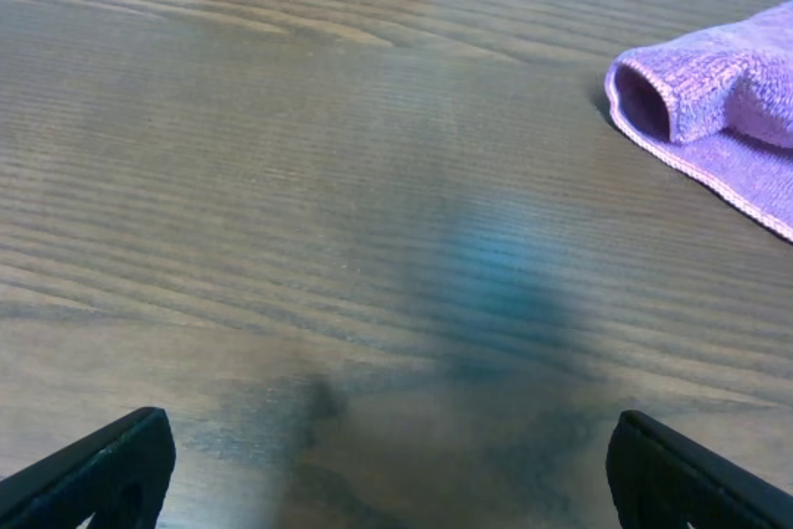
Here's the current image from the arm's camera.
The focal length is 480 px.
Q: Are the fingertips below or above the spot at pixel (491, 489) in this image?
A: Above
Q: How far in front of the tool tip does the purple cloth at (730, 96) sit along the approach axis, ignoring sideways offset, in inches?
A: 6.5 inches
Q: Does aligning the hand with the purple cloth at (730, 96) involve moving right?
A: Yes
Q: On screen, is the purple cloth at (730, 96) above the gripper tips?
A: Yes
